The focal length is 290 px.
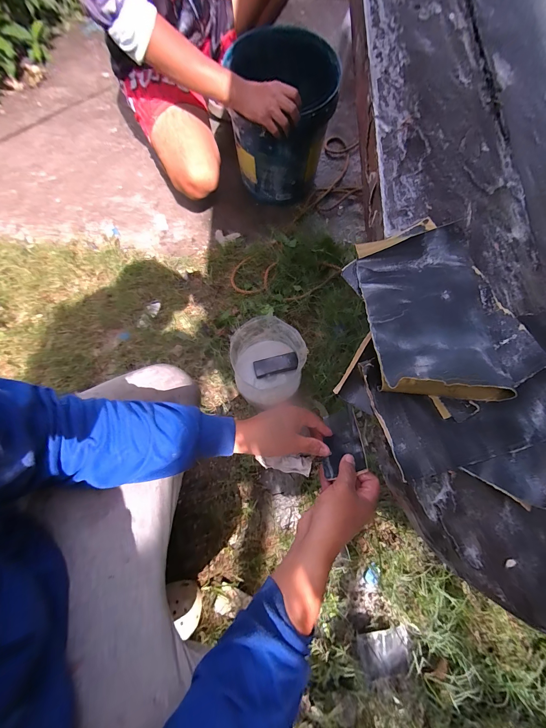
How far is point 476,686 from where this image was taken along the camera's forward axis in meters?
0.533

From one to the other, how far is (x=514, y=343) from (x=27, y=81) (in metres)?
2.071

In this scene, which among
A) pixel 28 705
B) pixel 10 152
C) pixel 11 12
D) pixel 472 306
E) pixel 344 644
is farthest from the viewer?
pixel 11 12

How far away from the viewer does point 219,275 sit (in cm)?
94.1

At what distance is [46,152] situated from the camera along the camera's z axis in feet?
3.742

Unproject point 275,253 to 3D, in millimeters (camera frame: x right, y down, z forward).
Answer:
(8, -348, 904)

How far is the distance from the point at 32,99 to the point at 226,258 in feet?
3.998

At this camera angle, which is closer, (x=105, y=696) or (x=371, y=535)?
(x=105, y=696)

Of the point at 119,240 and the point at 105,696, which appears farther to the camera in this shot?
the point at 119,240

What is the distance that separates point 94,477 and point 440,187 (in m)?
0.445

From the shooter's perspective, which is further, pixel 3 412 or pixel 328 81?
pixel 328 81

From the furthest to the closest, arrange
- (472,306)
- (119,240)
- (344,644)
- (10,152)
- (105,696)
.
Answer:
(10,152) > (119,240) > (344,644) > (105,696) > (472,306)

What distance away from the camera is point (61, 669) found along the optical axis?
0.288m

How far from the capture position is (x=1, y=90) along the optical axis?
1.244m

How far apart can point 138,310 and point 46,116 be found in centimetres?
108.0

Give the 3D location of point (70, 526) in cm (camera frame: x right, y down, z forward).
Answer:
(-25.8, 20.7, 36.6)

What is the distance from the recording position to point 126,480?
1.217 ft

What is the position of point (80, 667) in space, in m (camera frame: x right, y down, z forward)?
(-0.201, 0.317, 0.301)

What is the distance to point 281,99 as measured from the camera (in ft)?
2.124

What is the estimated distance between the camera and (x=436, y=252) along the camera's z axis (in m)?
0.183

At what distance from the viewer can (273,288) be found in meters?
0.880

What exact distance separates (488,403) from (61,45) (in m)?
2.237

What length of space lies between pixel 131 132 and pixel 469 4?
1.316 metres
